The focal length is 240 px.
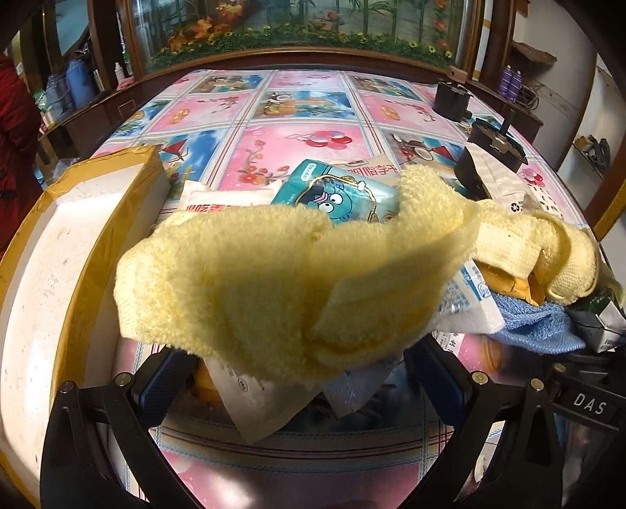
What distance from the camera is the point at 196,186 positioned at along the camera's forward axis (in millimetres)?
173

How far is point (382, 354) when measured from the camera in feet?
0.203

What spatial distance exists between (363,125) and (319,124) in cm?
5.2

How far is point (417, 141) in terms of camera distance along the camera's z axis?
228 mm

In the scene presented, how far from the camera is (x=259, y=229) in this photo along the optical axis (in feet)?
0.207

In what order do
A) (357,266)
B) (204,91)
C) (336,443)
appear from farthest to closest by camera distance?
(204,91) → (336,443) → (357,266)

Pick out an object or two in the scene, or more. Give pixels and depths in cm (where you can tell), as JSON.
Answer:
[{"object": "foam box", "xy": [59, 251]}, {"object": "teal cartoon packet", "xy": [337, 196], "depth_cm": 13.1}, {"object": "blue cloth", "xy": [536, 325]}, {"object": "table", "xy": [313, 110], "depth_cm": 26.5}, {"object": "yellow towel", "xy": [274, 282], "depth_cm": 6.0}]

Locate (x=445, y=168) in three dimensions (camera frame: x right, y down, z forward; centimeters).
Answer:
(14.4, -8.9, 19.9)

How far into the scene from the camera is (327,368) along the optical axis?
0.063 meters

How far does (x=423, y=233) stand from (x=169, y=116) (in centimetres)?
37.9

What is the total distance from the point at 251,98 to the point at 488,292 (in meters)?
0.370

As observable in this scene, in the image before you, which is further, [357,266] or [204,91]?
[204,91]

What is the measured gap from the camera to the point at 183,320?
64mm

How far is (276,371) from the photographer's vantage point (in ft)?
0.205

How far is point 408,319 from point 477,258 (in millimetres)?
62

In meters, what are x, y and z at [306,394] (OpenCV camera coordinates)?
(0.002, 0.061, 0.095)

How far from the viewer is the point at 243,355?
0.063 metres

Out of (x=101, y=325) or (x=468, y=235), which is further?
(x=101, y=325)
